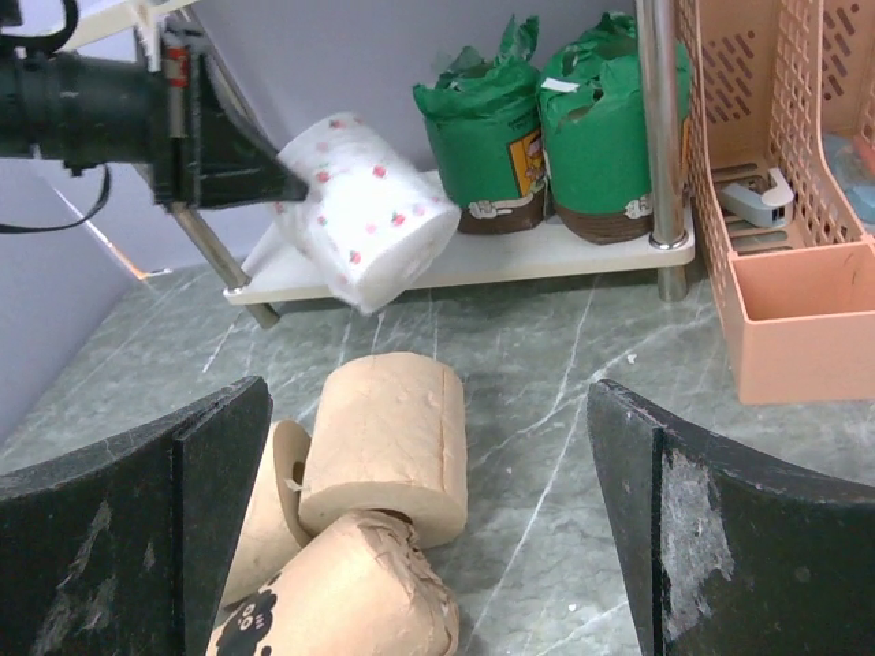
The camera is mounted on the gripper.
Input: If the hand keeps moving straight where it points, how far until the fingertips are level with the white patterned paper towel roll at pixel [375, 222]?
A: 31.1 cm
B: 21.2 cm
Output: B
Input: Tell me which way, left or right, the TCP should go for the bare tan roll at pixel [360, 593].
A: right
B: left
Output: B
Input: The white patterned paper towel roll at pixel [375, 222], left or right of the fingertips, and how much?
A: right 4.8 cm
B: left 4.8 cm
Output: B
